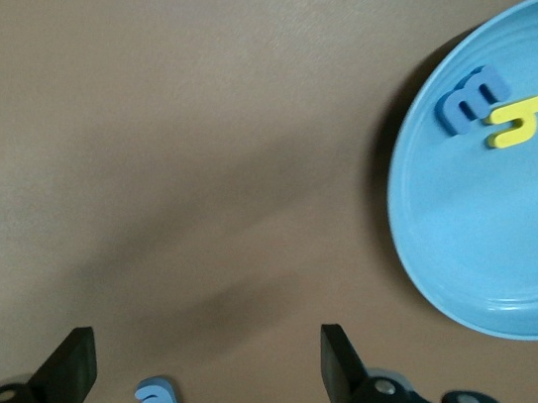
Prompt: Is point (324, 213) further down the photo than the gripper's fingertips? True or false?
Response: false

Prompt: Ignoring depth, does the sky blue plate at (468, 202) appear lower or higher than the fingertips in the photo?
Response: higher

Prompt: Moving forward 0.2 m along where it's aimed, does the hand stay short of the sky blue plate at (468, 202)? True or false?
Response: false

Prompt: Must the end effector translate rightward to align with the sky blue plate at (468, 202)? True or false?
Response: true

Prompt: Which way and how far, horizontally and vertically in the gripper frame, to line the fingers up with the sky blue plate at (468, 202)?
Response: right by 0.154 m, up by 0.045 m

